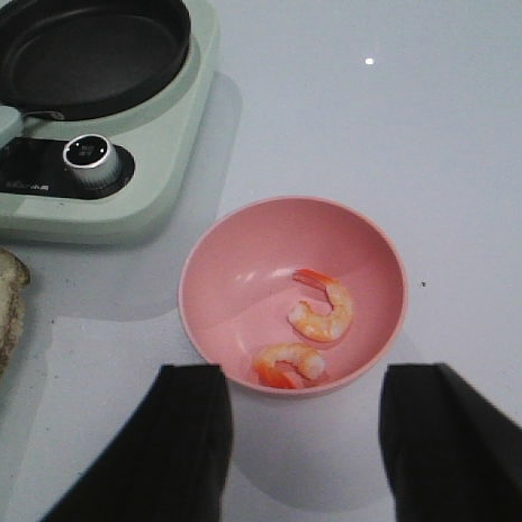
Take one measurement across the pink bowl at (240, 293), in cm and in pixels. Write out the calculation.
Actual span ~ 13.2 cm
Edges: (179, 295), (406, 295)
Span in the image = 406 - 179 = 227 px
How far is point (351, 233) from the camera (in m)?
0.357
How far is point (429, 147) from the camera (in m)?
0.462
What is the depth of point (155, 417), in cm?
9.1
